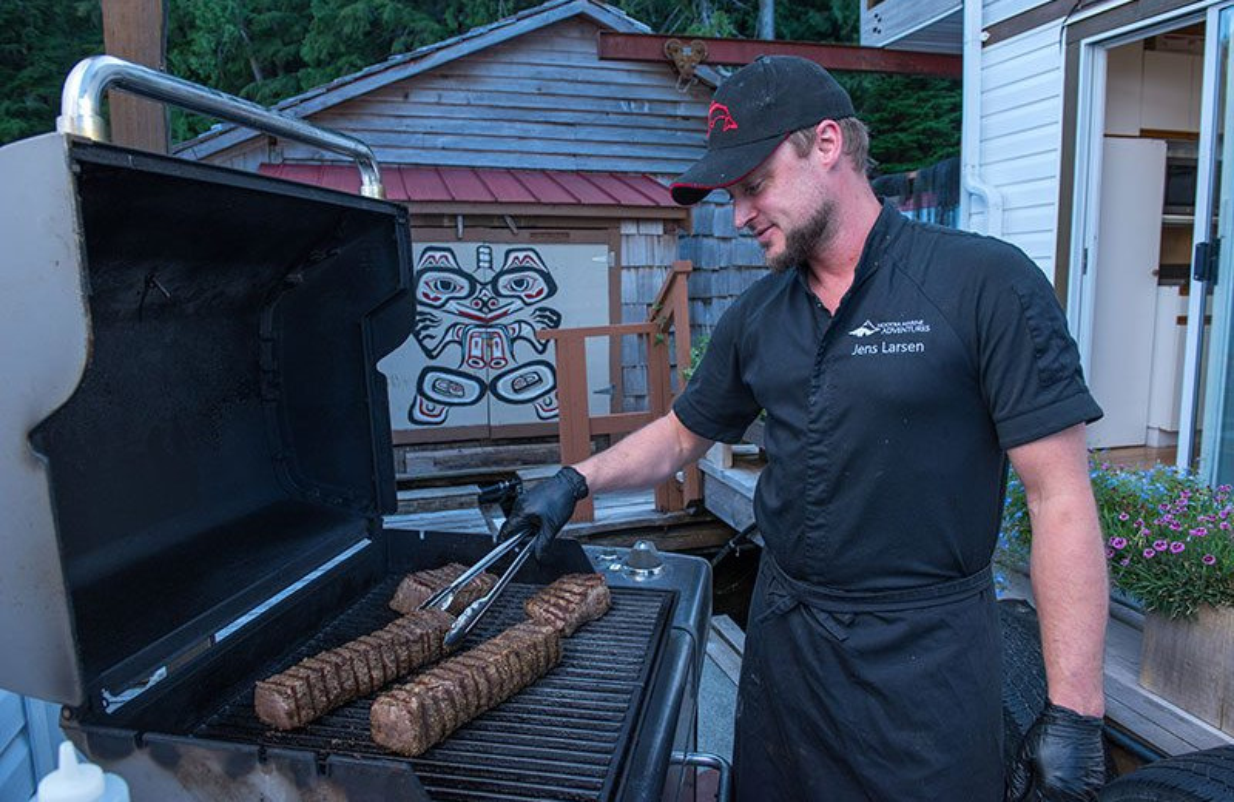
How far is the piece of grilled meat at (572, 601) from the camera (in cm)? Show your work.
Edges: (527, 619), (601, 575)
Real span ≈ 22.6 cm
Apparent span = √((601 − 527)² + (619 − 575)²) = 86 px
Focal length ≈ 830 px
Depth = focal length × real span / apparent span = 830 × 22.6 / 86 = 218.1 cm
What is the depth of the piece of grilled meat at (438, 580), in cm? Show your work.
Edges: (394, 589), (490, 588)
Real span ≈ 26.3 cm
Apparent span = √((490 − 394)² + (589 − 588)²) = 96 px
Depth = focal length × real span / apparent span = 830 × 26.3 / 96 = 227.4 cm
